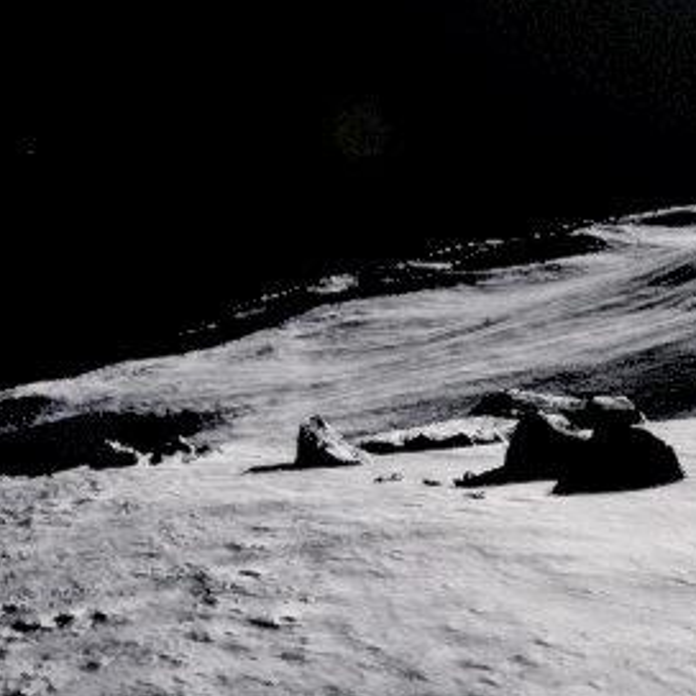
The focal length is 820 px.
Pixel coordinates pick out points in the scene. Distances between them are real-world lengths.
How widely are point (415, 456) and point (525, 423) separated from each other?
425 inches

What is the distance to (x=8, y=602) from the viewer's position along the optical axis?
22.5m

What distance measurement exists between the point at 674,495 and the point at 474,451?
18.6m

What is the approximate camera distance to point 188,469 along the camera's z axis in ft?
147

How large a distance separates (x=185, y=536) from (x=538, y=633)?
554 inches

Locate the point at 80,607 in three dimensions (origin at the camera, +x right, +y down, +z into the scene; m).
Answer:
(-6.76, 6.42, 20.37)

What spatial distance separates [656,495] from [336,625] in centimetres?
1622

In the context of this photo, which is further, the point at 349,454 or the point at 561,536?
the point at 349,454

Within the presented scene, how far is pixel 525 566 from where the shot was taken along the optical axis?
1875 centimetres

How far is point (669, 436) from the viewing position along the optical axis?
1889 inches

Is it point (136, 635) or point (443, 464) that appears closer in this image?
point (136, 635)

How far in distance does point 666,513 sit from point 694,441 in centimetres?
2097

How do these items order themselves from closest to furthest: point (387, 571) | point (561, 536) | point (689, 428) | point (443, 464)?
point (387, 571)
point (561, 536)
point (443, 464)
point (689, 428)

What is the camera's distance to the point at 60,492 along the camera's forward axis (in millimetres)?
41492

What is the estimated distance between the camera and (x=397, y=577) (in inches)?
742

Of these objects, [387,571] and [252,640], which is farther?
[387,571]

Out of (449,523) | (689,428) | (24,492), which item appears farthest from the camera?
(689,428)

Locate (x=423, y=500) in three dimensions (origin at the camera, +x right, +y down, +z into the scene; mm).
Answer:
(2212, 4897, 28048)

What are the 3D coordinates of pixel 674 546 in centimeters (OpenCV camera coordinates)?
(732, 449, 2079)

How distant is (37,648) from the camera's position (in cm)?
1797

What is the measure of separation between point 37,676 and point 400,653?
7346 mm

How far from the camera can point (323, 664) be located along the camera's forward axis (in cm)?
1457

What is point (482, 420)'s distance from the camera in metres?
60.5
